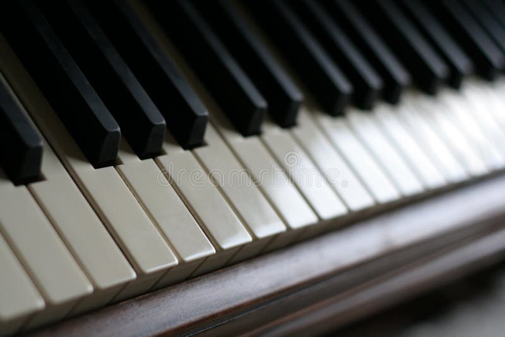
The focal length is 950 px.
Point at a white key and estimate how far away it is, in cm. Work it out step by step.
Position in the image: (165, 214)
Endpoints: (124, 139), (196, 268)
Span in pixels = sqrt((196 - 124)^2 + (268 - 139)^2) = 148 px
True span: about 5.5 cm
Depth = focal length * true span / span in pixels = 950 * 5.5 / 148 = 35.3 cm
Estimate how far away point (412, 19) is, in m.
0.527
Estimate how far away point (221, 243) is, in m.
0.358
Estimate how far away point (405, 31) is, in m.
0.506
